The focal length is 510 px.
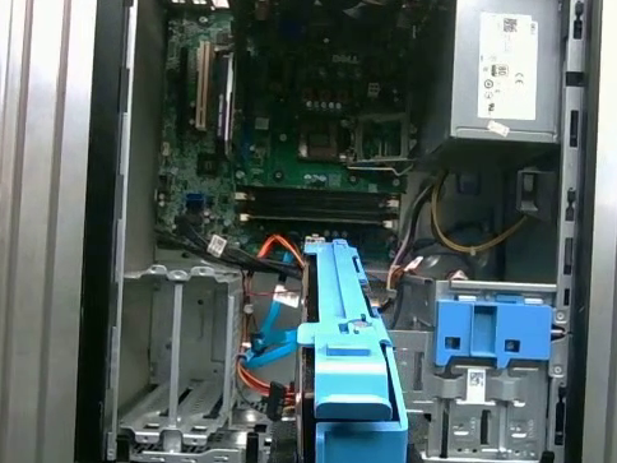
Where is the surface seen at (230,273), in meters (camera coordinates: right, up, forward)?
(-0.068, -0.037, 0.438)

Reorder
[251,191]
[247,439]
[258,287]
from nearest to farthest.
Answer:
[247,439] → [258,287] → [251,191]

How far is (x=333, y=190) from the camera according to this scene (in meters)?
0.507

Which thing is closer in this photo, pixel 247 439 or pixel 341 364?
pixel 341 364

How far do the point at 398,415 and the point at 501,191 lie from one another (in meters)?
0.458

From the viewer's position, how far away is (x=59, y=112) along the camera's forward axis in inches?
20.97

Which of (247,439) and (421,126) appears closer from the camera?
(247,439)

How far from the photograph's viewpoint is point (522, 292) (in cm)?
36.2

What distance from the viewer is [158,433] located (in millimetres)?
360

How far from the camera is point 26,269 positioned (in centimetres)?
52.5

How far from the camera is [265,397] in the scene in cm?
42.6

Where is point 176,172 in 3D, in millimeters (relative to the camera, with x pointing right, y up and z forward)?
(-132, 58, 509)

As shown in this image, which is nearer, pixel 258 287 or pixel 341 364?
pixel 341 364

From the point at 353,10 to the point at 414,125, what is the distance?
118 millimetres

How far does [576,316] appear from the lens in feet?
1.164

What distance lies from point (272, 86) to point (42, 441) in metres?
0.439

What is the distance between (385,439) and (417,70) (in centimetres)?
44.5

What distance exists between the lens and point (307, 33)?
51.5 centimetres

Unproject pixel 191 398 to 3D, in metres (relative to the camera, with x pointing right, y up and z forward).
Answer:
(-0.103, -0.148, 0.443)

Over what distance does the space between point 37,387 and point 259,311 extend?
26.1cm

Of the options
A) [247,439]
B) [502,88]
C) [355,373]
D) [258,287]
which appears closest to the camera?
[355,373]

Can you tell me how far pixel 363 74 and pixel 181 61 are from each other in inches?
7.19

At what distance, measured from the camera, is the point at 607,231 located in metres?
0.531
